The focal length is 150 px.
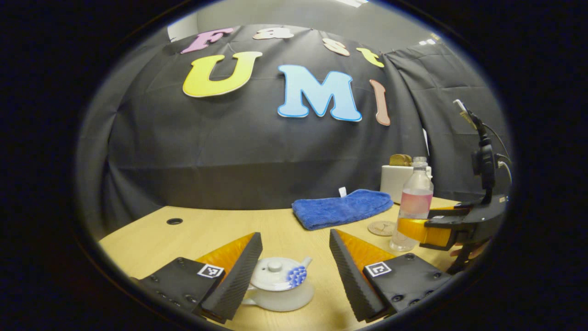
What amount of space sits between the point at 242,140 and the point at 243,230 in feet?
1.133

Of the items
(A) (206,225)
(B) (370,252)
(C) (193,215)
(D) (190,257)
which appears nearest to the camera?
(B) (370,252)

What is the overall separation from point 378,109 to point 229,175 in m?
0.813

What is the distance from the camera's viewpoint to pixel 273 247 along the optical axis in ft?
0.925

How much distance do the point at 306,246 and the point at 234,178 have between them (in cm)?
36.6

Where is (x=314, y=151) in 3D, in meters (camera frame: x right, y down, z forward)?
(0.090, -0.083, 0.571)

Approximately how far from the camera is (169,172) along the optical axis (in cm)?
43.8

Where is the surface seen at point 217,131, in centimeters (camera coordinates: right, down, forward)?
(-27.6, -15.9, 48.1)

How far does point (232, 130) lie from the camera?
1.623 feet

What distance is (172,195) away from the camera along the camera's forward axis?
1.490 feet

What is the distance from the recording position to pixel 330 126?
57.8 centimetres

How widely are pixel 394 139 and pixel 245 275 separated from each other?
91.5 cm

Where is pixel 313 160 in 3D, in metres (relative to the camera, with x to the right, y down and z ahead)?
(0.083, -0.041, 0.572)

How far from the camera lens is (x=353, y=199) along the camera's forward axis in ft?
1.722

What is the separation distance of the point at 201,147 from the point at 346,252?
0.560 m

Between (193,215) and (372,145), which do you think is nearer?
(193,215)

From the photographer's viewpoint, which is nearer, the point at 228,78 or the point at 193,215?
the point at 193,215

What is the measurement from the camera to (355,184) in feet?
2.049

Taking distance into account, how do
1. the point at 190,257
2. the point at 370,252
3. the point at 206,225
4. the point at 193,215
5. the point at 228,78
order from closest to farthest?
the point at 370,252
the point at 190,257
the point at 206,225
the point at 193,215
the point at 228,78

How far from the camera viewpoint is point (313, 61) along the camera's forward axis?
553 millimetres

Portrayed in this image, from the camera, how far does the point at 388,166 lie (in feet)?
1.825

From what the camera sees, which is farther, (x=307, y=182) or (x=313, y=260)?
(x=307, y=182)

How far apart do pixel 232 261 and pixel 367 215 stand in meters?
0.444
